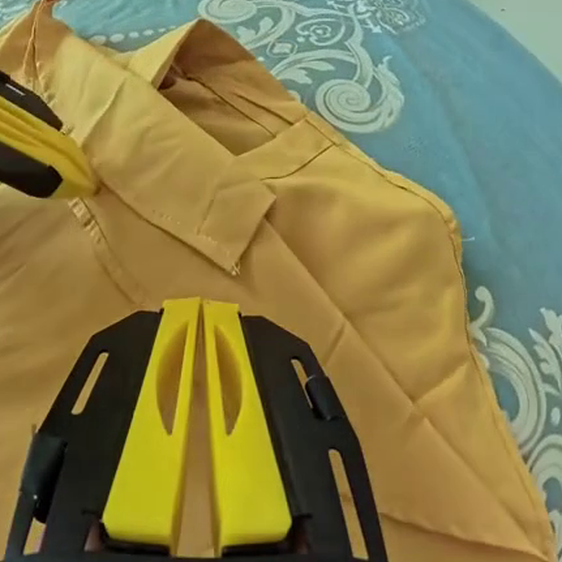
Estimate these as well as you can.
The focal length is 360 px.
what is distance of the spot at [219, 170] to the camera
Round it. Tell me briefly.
8 inches, roughly.

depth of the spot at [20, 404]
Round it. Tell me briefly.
Roughly 6 inches.

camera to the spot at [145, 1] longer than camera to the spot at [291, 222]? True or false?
True.

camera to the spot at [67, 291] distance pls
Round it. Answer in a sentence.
The spot at [67, 291] sits about 8 inches away.

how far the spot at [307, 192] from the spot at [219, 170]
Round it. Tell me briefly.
About 2 inches, straight-line.

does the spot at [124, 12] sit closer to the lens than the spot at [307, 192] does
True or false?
False.

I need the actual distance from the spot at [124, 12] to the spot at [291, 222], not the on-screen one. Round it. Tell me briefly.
Roughly 12 inches.

